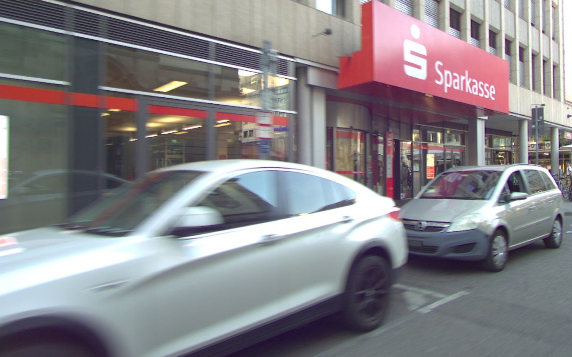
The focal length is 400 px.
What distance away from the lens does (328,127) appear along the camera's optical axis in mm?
12479

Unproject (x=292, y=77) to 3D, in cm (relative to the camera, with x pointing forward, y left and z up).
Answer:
(939, -16, 234)

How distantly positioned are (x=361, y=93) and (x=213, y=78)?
435cm

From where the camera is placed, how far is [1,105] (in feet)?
21.2

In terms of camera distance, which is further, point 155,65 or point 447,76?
point 447,76

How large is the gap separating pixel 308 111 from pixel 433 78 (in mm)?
4072

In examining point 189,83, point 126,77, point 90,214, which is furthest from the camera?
point 189,83

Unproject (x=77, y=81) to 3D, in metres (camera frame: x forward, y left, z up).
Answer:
(6.54, 3.39, 1.54)

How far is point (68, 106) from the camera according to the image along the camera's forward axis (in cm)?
645

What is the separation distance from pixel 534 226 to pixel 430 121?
1345 centimetres

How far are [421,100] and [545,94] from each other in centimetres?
1276

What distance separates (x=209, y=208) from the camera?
4.27 metres

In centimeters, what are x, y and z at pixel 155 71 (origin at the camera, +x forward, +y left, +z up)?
(885, 291, 230)

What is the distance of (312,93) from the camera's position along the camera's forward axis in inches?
400

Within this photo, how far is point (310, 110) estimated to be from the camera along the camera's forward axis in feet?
32.9

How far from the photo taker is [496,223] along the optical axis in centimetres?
573

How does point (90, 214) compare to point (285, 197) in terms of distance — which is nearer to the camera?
point (90, 214)

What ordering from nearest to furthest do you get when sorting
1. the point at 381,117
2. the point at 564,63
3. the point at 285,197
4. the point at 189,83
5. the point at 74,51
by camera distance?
the point at 285,197 < the point at 74,51 < the point at 189,83 < the point at 381,117 < the point at 564,63

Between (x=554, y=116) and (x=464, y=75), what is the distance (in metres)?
13.0

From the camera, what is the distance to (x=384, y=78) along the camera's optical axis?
9740mm

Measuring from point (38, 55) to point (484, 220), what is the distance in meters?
7.65

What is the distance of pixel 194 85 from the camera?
33.6 feet

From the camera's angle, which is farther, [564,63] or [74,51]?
[564,63]
